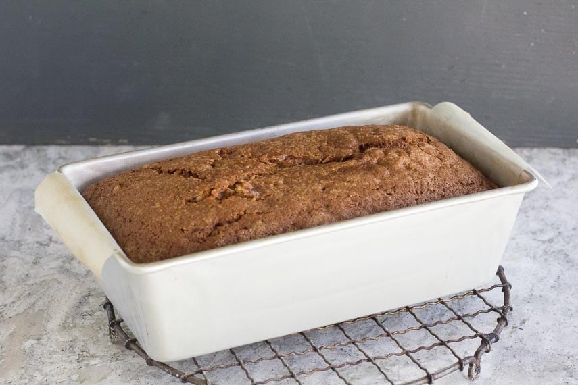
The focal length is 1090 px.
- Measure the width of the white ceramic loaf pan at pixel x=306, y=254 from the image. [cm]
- 10.4 centimeters.
